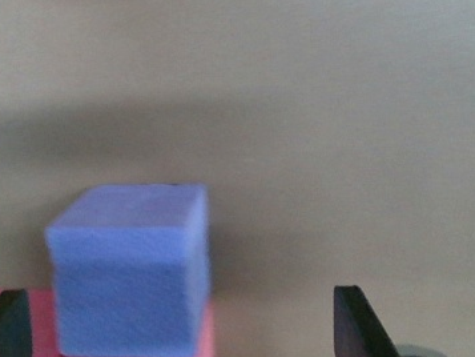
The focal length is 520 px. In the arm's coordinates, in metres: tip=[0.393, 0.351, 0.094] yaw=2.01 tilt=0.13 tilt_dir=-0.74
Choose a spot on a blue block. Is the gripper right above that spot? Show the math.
Blue block: at (129, 244)
Spot straight below the gripper: (217, 191)
Gap right in the picture ≈ -0.029 m
Gap up in the picture ≈ -0.002 m
Picture right, in the arm's axes = (cos(yaw), sin(yaw)) = (cos(2.01), sin(2.01)) = (-0.425, 0.905)
Picture up, in the arm's axes = (-sin(yaw), cos(yaw)) = (-0.905, -0.425)
Move = gap right × picture right + gap up × picture up = -0.029 × (-0.425, 0.905) + (-0.002) × (-0.905, -0.425) = (0.014, -0.025) m
New position = tip + move = (0.393, 0.351) + (0.014, -0.025) = (0.407, 0.326) m
Length of the move = √(0.014² + (-0.025)²) = 0.029 m
Lined up (within 0.02 m)? 0.029 ≥ 0.02, so no
